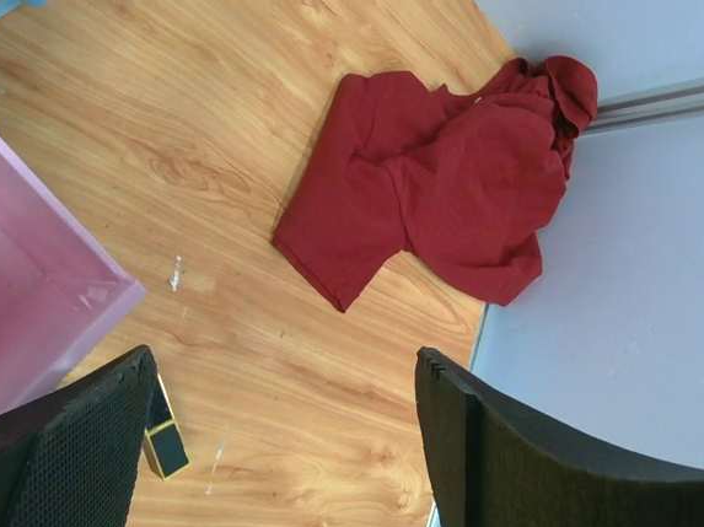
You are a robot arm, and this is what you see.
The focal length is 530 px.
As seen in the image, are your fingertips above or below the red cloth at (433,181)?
below

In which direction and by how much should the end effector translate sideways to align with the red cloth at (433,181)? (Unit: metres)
right 0.124 metres

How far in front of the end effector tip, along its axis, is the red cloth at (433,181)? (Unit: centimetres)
around 32.5 centimetres

